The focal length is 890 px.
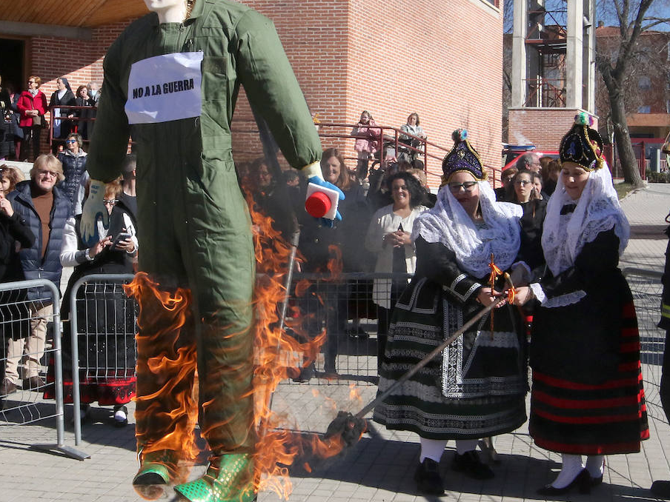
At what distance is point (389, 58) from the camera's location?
19.2 meters

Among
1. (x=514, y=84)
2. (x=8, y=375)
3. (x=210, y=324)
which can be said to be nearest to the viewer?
(x=210, y=324)

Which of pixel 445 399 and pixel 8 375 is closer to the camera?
pixel 445 399

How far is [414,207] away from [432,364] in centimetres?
140

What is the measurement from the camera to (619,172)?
50545 mm

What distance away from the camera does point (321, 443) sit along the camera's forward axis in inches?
153

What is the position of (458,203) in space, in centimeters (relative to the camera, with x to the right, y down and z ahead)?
(67, -26, 483)

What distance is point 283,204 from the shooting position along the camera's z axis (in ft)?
10.7

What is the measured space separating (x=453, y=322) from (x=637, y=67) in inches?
1489

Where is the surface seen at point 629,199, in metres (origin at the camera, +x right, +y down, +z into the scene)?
(10.84, -1.90, 32.58)

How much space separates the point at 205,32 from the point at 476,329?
2419 mm

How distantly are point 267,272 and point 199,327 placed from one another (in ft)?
1.15

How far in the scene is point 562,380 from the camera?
184 inches

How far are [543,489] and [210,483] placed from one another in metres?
2.37

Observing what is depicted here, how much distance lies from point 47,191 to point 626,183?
3335cm

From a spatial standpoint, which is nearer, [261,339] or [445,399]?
[261,339]

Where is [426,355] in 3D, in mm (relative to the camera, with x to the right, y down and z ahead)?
(496, 563, 4811)

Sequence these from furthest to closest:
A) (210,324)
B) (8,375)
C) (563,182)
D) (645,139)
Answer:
1. (645,139)
2. (8,375)
3. (563,182)
4. (210,324)

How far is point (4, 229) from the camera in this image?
6.97 m

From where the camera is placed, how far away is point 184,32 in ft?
10.1

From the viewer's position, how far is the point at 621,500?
4.74 m

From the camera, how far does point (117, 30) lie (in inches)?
735

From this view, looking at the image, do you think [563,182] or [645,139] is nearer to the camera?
[563,182]
